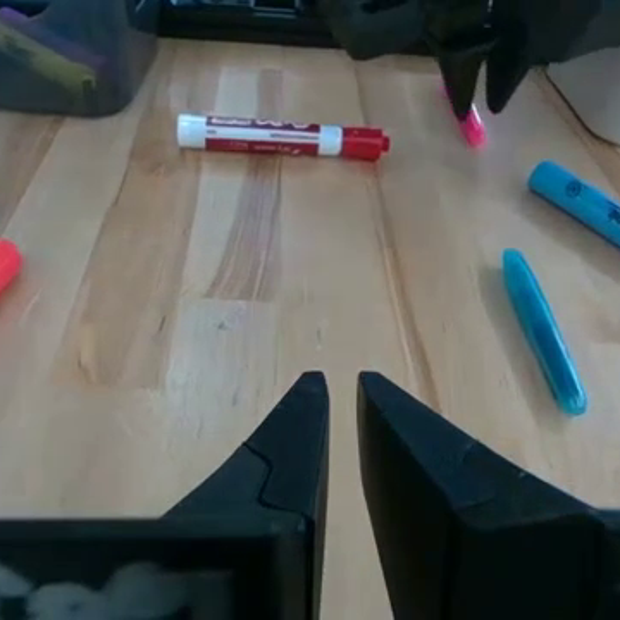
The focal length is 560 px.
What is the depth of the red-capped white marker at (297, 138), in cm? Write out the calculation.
Physical span: about 12.1 cm
Endpoints: (176, 130), (389, 145)
Span in pixels = sqrt((389 - 176)^2 + (145 - 130)^2) = 214 px
Distance = focal length * physical span / span in pixels = 560 * 12.1 / 214 = 31.7 cm
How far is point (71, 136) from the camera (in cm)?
32.6
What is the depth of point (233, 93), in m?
0.379
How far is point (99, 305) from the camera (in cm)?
23.6
